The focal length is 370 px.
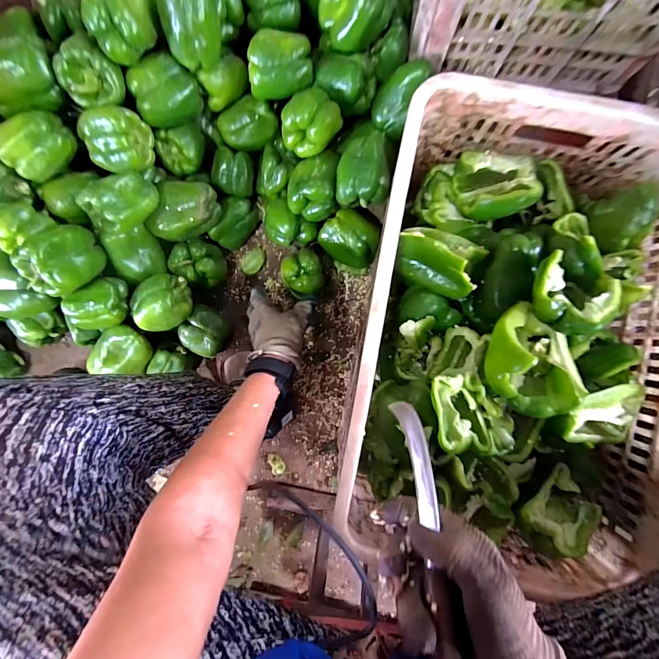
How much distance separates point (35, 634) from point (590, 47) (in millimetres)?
858

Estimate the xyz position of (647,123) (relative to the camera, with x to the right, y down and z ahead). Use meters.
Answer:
(0.331, -0.215, 0.384)

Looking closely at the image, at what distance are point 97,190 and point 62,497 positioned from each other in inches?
15.82

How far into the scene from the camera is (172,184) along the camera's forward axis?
570 mm

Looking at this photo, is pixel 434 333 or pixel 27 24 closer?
pixel 434 333

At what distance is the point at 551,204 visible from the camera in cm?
48.2

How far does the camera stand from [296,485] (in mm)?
673

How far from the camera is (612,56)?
516 millimetres

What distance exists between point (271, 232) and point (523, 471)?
511 millimetres

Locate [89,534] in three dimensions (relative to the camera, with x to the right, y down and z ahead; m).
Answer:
(-0.180, 0.154, 0.277)

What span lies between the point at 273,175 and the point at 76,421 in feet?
1.493

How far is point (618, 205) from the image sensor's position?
455 mm

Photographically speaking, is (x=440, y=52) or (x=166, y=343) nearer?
(x=440, y=52)

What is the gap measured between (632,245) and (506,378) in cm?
28.9

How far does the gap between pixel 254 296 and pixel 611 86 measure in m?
0.613

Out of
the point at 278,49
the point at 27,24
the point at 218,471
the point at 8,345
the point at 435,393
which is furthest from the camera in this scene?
the point at 8,345

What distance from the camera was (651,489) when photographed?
1.326ft

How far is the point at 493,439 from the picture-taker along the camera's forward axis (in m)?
0.416

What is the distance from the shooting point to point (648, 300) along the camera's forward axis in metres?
0.456

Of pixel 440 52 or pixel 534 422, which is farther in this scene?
pixel 440 52

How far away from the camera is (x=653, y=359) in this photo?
1.436 ft

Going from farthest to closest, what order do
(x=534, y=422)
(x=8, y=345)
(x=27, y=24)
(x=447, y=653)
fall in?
(x=8, y=345)
(x=27, y=24)
(x=534, y=422)
(x=447, y=653)

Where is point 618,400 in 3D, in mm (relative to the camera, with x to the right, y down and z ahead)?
(314, 78, 400)
